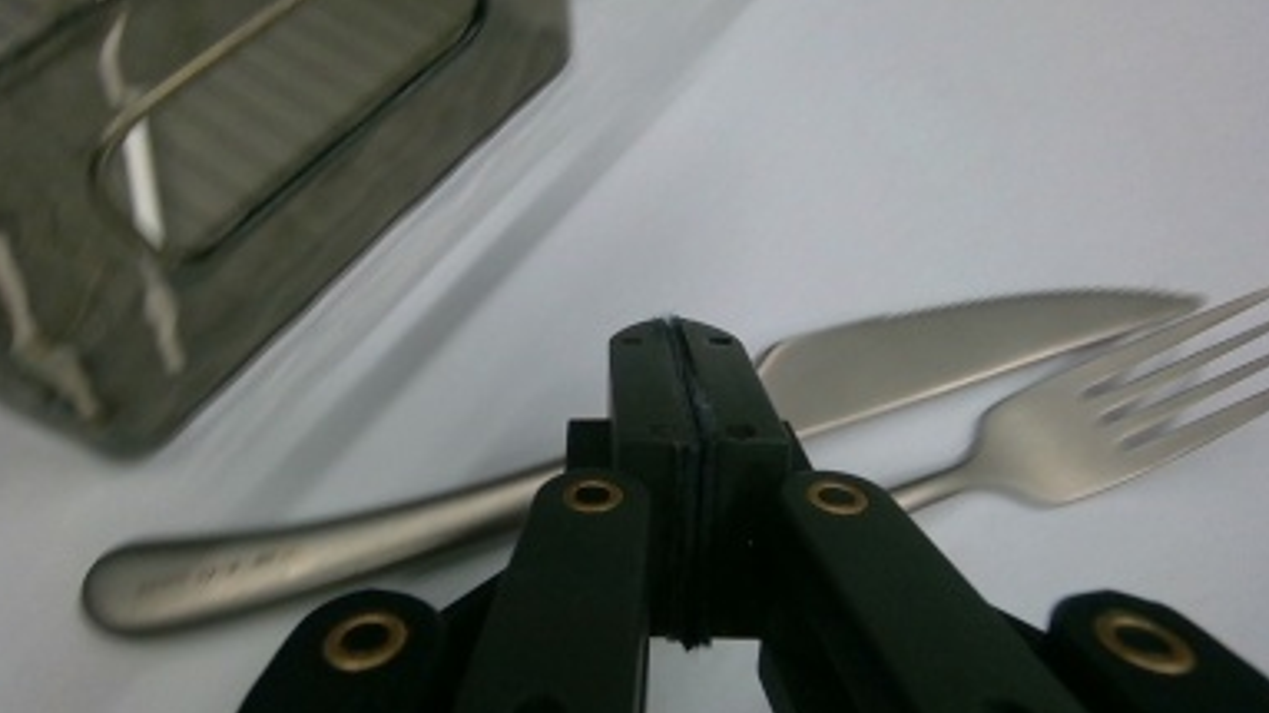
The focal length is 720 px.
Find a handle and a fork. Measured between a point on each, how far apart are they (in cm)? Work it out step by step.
Handle: at (164, 585), depth: about 13.7 cm
Fork: at (1078, 432), depth: about 14.9 cm
Difference across the image: about 18.6 cm
Depth difference = 14.9 - 13.7 = 1.2 cm
Total distance = sqrt(difference across the image^2 + depth difference^2) = sqrt(18.6^2 + 1.2^2) = 18.6 cm
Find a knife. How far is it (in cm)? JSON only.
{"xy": [846, 373], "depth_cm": 15.5}
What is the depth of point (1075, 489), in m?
0.144
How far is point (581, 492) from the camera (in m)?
0.075
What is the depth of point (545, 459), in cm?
14.9
